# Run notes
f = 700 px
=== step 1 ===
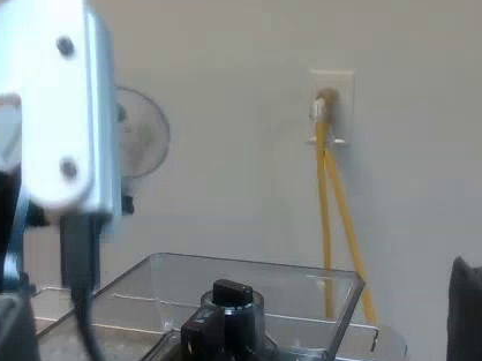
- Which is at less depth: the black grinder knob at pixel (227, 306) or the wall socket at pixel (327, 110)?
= black grinder knob
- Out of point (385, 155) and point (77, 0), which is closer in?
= point (77, 0)
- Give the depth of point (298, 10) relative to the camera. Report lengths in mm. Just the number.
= 1062
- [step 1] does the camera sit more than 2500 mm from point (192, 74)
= Nope
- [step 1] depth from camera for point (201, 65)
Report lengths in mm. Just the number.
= 1130
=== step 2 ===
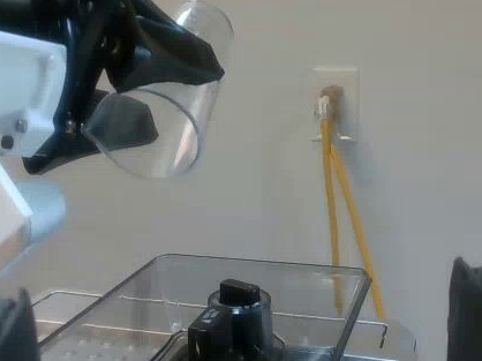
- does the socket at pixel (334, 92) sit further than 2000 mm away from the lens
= Nope
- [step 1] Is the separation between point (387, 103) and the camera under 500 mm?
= Nope
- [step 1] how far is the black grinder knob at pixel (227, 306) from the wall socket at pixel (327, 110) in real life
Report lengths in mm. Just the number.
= 737
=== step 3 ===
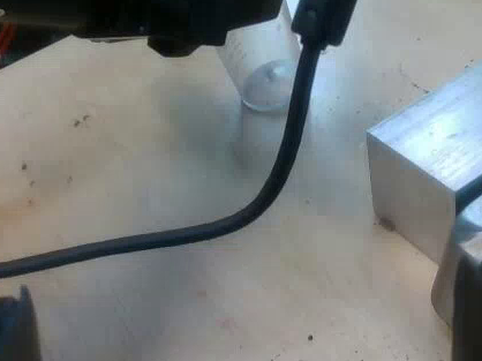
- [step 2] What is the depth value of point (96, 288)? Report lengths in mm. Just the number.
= 1312
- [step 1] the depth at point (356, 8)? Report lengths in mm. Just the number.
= 1035
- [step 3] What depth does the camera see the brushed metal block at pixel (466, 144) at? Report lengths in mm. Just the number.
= 280
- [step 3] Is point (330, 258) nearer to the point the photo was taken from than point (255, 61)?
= Yep
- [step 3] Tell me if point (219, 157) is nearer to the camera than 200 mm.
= Nope
